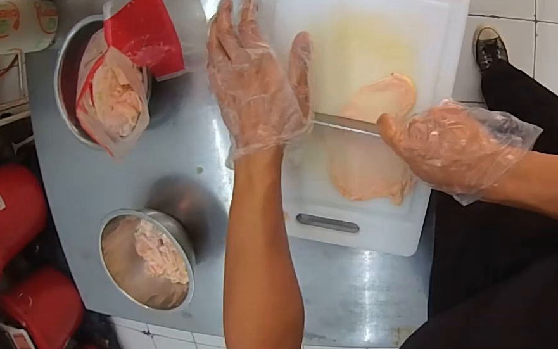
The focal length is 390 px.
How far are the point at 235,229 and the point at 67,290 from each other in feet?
6.391

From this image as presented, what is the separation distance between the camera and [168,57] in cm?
46.4

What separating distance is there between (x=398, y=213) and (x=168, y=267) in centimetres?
36.5

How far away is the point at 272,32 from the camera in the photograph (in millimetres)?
451

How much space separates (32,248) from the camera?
6.062ft

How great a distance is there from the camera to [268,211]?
0.405 m

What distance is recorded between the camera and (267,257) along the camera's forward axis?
393mm

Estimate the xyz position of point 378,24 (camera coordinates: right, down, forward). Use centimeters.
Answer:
(10.6, -17.0, 40.5)

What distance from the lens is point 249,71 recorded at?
16.10 inches

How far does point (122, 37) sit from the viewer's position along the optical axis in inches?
14.48

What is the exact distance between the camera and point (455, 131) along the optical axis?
0.356 metres

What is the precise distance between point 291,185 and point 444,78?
0.236 meters

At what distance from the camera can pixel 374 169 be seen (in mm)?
468

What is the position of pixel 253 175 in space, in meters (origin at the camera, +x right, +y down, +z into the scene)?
(-0.026, 0.001, 0.401)

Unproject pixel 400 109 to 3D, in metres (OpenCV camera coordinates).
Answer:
(0.141, -0.078, 0.436)
